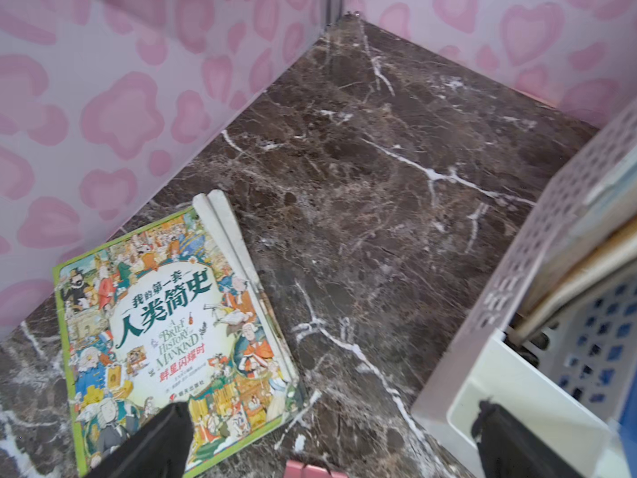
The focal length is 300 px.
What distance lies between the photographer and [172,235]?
0.331 m

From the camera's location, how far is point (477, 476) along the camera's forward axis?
231mm

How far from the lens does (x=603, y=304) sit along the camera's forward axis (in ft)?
0.840

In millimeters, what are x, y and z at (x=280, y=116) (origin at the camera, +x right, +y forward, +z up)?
(-51, 416, 155)

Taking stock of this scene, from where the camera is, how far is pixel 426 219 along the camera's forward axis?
0.341m

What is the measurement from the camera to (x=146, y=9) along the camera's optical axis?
1.042ft

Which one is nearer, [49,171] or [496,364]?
[496,364]

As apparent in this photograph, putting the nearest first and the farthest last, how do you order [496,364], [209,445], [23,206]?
[496,364]
[209,445]
[23,206]

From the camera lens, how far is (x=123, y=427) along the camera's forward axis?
25.9 cm

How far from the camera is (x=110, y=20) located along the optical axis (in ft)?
0.976

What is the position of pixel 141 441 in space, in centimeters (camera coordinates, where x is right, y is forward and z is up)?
(-4.4, 7.6, -4.7)

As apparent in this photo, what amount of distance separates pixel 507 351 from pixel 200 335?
0.253m

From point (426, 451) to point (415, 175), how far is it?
0.271 meters

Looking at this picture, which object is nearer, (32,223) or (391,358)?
(391,358)

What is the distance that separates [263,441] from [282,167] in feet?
0.900

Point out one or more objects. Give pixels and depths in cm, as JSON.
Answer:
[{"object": "illustrated book", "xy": [173, 325], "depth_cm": 29.1}]

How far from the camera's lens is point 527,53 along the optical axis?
1.334 feet

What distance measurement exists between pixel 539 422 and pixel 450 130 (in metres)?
0.321
